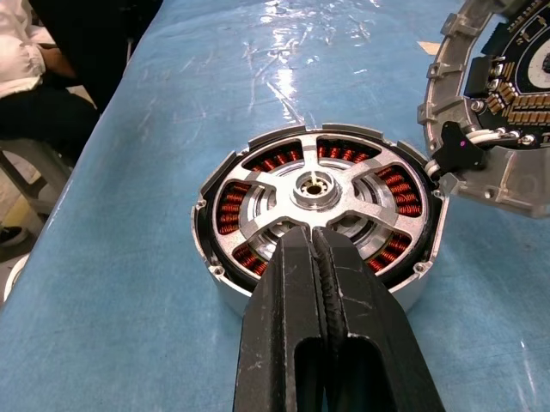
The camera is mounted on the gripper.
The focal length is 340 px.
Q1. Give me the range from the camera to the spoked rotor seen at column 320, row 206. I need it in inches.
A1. roughly 4.7 inches

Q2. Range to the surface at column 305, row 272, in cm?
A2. roughly 7.1 centimetres

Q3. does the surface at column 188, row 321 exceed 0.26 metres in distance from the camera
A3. nope

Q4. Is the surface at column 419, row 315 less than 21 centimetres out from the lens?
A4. yep

